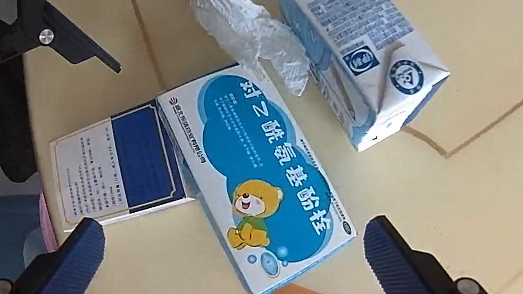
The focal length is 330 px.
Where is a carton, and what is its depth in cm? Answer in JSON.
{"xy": [360, 46], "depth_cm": 12.2}
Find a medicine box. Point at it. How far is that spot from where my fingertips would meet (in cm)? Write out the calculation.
Where the fingertips would meet: at (236, 218), depth ≈ 12.9 cm
Medicine box: at (259, 179), depth ≈ 15.5 cm
Ahead = object depth - fingertip depth = 15.5 - 12.9 = 2.6 cm
Right of the fingertips ≈ 1.1 cm
Down from the fingertips ≈ -1.2 cm
Distance = √(ahead² + right² + down²) = √(2.6² + 1.1² + (-1.2)²) = 3.1 cm
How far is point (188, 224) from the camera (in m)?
0.186
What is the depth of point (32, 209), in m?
0.564
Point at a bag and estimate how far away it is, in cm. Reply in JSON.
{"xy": [238, 9], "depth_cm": 15.4}
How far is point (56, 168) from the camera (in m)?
0.186
